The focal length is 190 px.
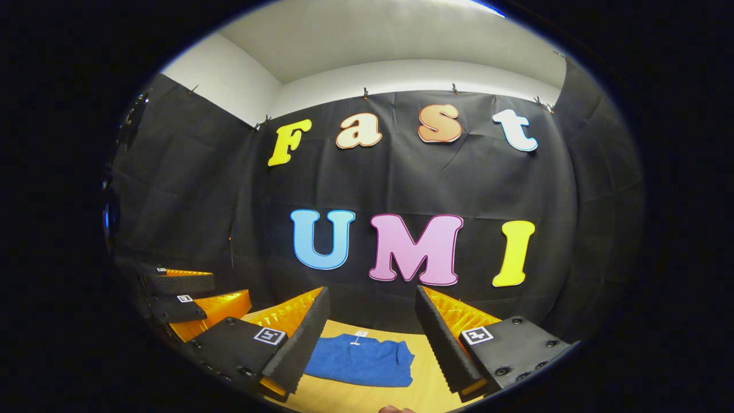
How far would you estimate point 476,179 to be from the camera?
0.588 metres

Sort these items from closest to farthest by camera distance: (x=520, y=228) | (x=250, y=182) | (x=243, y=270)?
(x=520, y=228) < (x=243, y=270) < (x=250, y=182)

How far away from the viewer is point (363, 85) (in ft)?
2.922

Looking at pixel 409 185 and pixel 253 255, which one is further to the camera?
pixel 253 255

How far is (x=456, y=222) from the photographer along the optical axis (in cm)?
59.8

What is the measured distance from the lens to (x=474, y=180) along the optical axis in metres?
0.590

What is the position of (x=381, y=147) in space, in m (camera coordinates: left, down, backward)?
(-0.049, -0.310, -0.727)

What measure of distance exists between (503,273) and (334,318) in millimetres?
776

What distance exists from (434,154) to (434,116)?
0.225 metres

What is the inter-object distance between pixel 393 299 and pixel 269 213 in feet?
2.536

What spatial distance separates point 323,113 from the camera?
85.7 centimetres

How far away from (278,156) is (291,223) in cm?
45.8

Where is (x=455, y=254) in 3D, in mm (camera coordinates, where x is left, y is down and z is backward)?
(-310, 174, -588)

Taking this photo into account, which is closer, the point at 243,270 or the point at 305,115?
the point at 243,270

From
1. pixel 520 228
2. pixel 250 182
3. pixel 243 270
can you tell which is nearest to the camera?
pixel 520 228

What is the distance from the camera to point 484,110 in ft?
1.906

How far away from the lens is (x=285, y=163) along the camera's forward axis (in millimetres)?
888

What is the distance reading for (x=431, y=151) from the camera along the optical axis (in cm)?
65.6

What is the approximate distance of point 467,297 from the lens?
0.553 metres

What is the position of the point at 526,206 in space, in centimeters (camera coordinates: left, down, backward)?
(-60.1, -2.4, -50.7)

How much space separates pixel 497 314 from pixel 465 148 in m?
0.781

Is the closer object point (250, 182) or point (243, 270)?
point (243, 270)

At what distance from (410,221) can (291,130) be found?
2.930 feet
